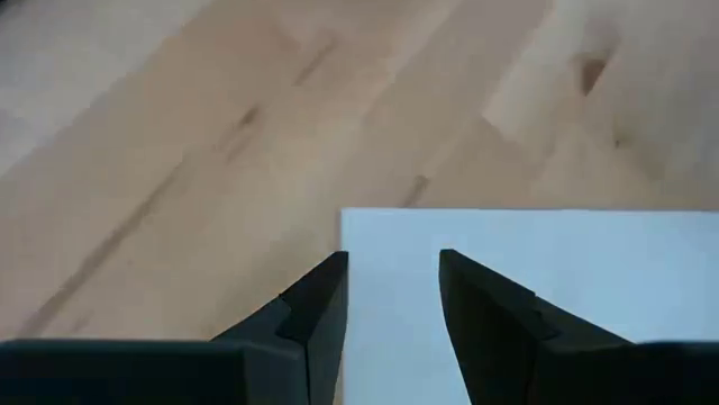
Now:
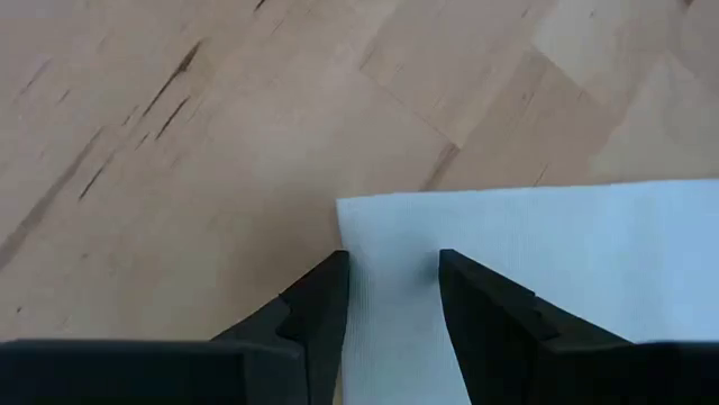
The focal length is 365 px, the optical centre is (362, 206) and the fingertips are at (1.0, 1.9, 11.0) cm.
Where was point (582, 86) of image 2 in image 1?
[516, 143]
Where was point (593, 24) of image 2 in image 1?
[523, 102]
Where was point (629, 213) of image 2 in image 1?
[558, 232]
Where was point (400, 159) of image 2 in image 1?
[386, 186]
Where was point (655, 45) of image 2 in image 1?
[567, 118]
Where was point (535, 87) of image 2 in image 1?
[483, 142]
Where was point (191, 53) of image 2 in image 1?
[253, 111]
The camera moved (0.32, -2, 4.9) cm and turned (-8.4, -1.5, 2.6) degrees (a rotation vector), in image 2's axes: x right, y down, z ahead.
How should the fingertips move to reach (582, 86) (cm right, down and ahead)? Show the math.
In image 1: (516, 143)
Lens distortion: small
Corrected for the turn = (516, 143) rotated by (8.4, 1.5, -2.6) degrees = (529, 77)
Disparity in x = 529 − 582 = -53 px
Pixels from centre = 529 − 362 = 167 px
Depth = (focal length × move right − pixels from centre × move ahead) / disparity = (365 × 0.32 − 167 × 4.9) / (-53) = (116.8 − 818.3) / (-53) = -701.5 / (-53) = 13.2 cm
Right of the camera ≈ 8.1 cm
Down from the camera ≈ -4.4 cm
From the fingertips = (right, down, depth) − fingertips = (8.1, -4.4, 13.2) − (1.0, 1.9, 11.0) = (7.1, -6.3, 2.2) cm
Would the fingertips close on that exact spot? no
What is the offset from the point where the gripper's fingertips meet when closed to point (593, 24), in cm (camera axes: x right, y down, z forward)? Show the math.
In image 1: (523, 102)
Lens distortion: small
Corrected for the turn = (523, 102) rotated by (8.4, 1.5, -2.6) degrees = (538, 31)
Disparity in x = 538 − 593 = -55 px
Pixels from centre = 538 − 362 = 176 px
Depth = (focal length × move right − pixels from centre × move ahead) / disparity = (365 × 0.32 − 176 × 4.9) / (-55) = (116.8 − 862.4) / (-55) = -745.6 / (-55) = 13.6 cm
Right of the camera ≈ 8.8 cm
Down from the camera ≈ -6.9 cm
From the fingertips = (right, down, depth) − fingertips = (8.8, -6.9, 13.6) − (1.0, 1.9, 11.0) = (7.8, -8.8, 2.6) cm
Would the fingertips close on that exact spot? no
